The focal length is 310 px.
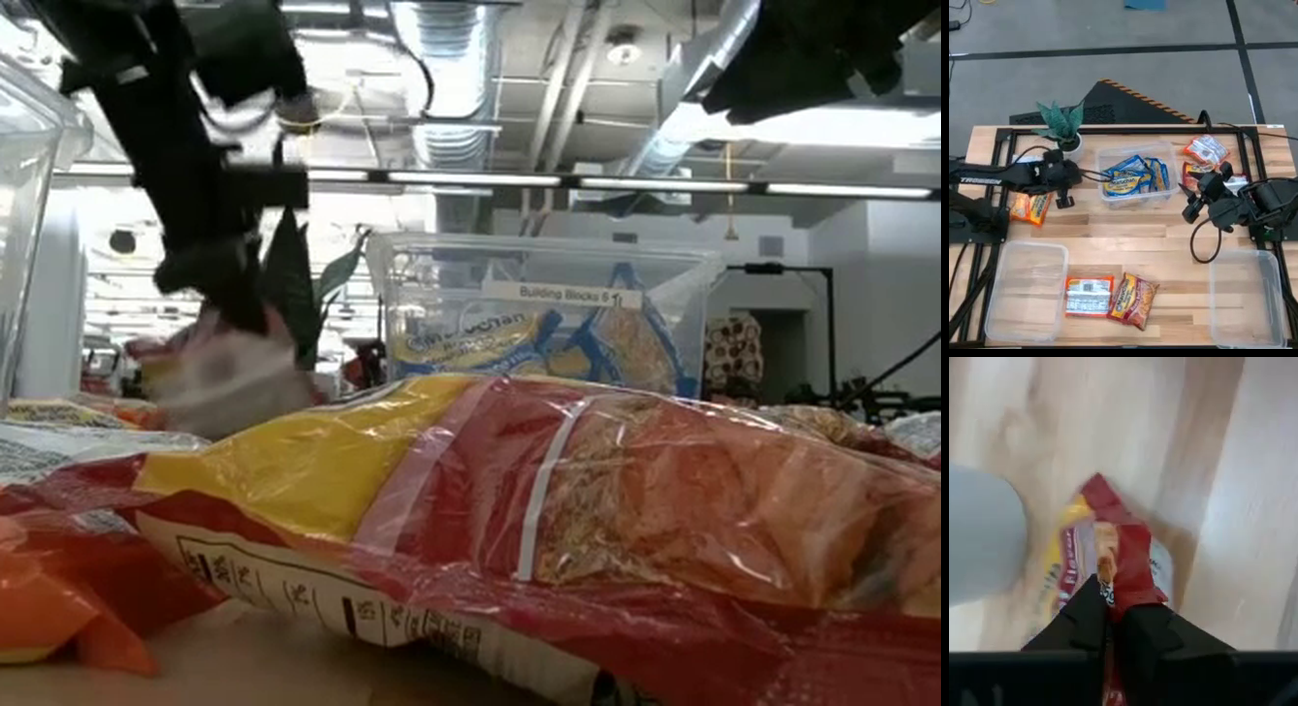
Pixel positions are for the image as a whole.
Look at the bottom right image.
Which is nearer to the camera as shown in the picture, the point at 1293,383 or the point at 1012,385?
the point at 1293,383

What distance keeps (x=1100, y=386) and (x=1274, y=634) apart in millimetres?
174

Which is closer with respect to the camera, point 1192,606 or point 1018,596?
point 1192,606

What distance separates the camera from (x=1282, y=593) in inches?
6.44

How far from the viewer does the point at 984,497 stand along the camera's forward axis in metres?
0.178

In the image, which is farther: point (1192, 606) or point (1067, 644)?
point (1192, 606)

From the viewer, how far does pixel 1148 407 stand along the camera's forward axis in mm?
192

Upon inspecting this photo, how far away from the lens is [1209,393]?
0.180 m

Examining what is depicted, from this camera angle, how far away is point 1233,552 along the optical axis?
172 mm

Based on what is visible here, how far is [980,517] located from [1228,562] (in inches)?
5.42

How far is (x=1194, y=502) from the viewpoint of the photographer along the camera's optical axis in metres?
0.180

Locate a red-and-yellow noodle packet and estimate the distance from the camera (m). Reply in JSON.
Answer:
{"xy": [1109, 555], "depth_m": 0.090}

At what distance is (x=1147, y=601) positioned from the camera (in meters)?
0.083

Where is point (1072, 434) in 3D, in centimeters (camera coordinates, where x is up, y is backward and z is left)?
(6.5, -21.0, 3.5)

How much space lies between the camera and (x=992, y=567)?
18.0 cm

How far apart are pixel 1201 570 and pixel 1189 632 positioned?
0.371 ft

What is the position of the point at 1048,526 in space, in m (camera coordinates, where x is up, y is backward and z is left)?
(0.004, -0.214, 0.052)

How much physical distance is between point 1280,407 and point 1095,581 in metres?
0.134
